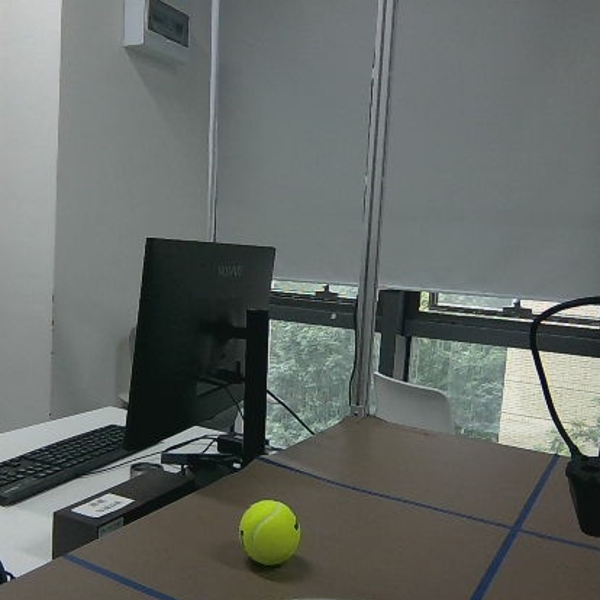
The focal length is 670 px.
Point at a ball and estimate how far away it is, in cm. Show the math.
Position in the image: (270, 529)
Endpoints: (269, 500), (269, 565)
Span in pixels = 565 - 500 = 65 px
Actual span: about 6.7 cm
Distance = focal length * actual span / span in pixels = 670 * 6.7 / 65 = 69.1 cm
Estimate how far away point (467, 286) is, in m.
2.529
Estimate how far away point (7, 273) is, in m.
2.352
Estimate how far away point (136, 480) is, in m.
1.057
